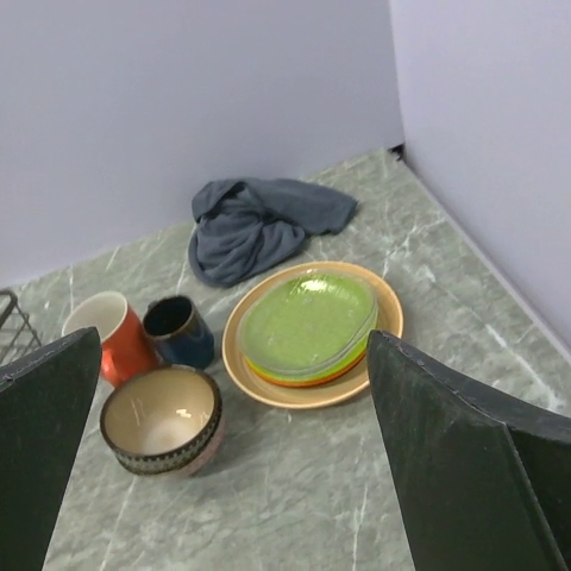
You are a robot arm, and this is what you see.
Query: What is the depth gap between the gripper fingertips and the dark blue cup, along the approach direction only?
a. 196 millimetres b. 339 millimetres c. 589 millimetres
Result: a. 196 millimetres
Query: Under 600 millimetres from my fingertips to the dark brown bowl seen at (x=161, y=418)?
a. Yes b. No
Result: a. Yes
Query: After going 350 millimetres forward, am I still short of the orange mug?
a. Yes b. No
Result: b. No
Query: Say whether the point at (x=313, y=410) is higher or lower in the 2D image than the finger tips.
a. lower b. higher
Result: a. lower
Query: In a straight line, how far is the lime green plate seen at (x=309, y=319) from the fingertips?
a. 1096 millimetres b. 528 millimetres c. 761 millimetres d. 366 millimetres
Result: d. 366 millimetres
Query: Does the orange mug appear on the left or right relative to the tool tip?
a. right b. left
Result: b. left
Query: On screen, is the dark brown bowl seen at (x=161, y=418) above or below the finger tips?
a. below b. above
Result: a. below
